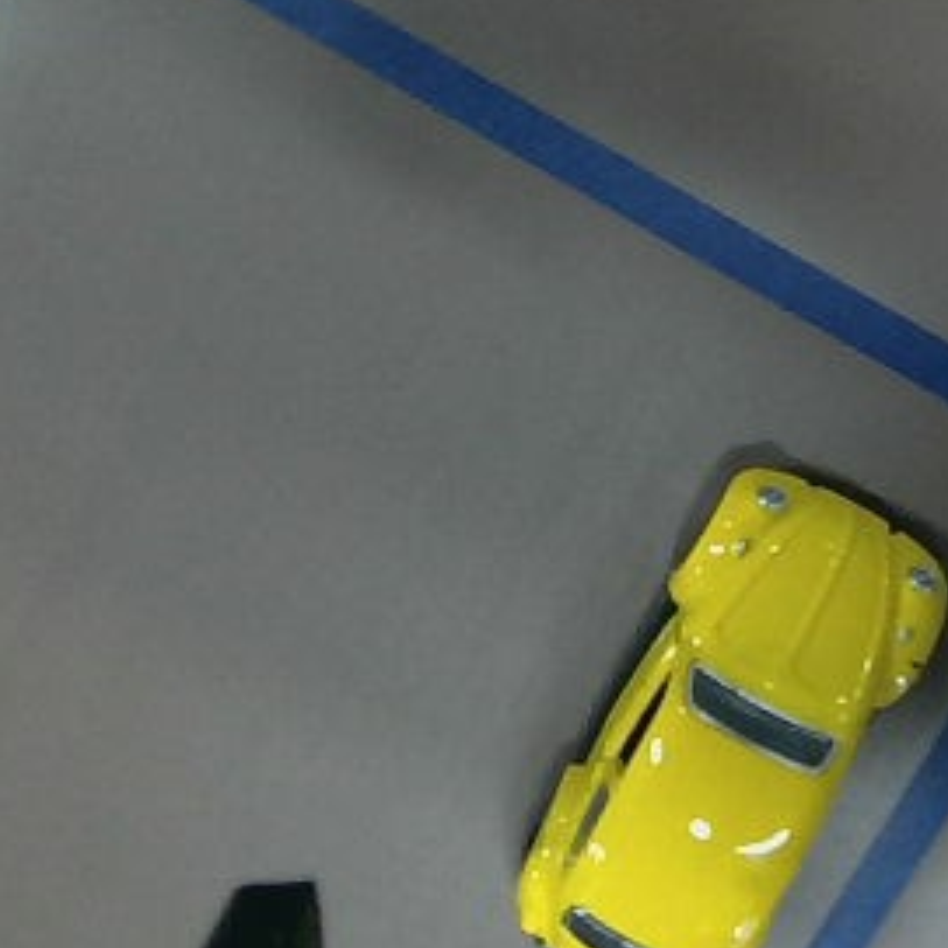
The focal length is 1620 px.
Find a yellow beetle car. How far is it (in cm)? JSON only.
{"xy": [676, 834], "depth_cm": 29.0}
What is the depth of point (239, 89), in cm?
31.1
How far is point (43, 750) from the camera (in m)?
0.33
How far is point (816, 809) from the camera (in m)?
0.29
